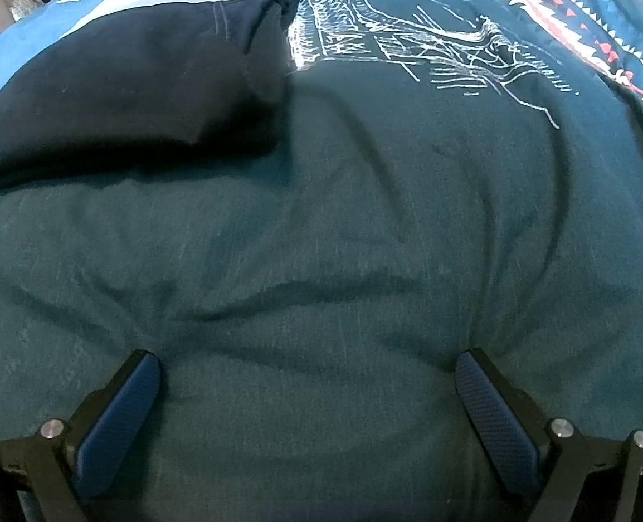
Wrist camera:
the point at (127, 343) observed depth = 0.104 m.
the point at (562, 364) camera distance = 0.095 m.
sensor-to-point at (231, 394) distance = 0.098 m.
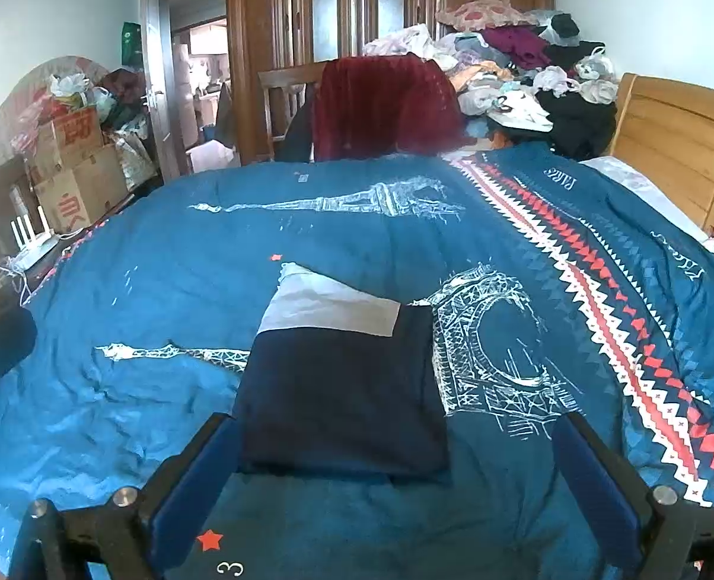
the point at (490, 388) observed depth = 0.443 m.
the point at (245, 131) camera distance = 2.074 m.
sensor-to-point at (408, 405) distance = 0.421 m.
